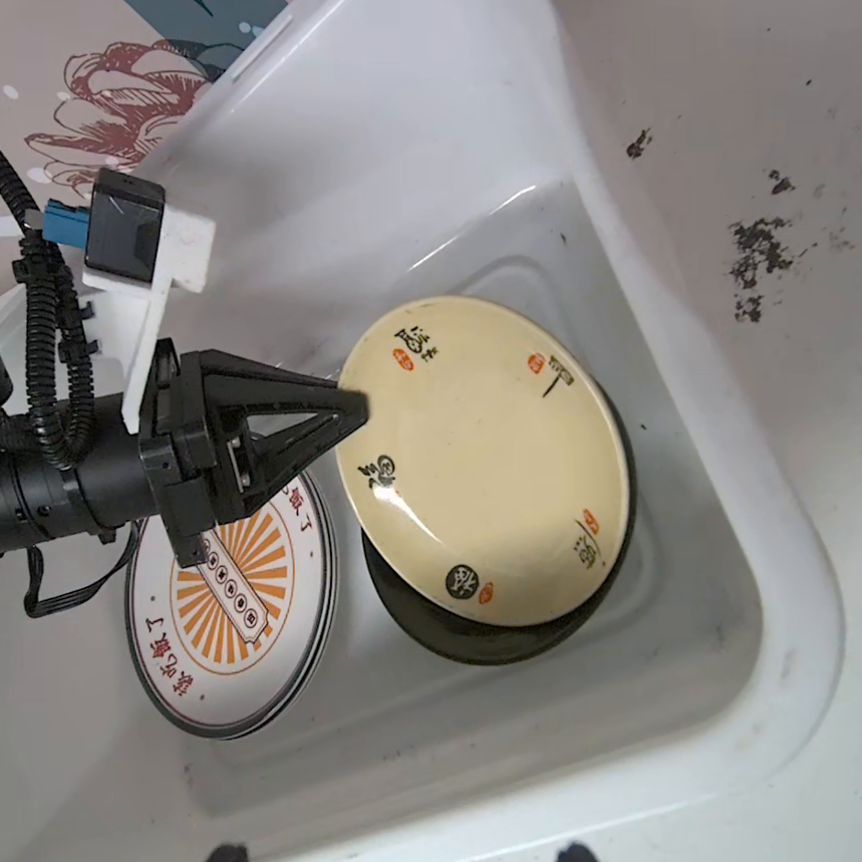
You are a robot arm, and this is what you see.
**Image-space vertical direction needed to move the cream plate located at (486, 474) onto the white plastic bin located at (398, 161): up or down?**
up

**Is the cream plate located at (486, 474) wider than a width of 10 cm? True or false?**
true

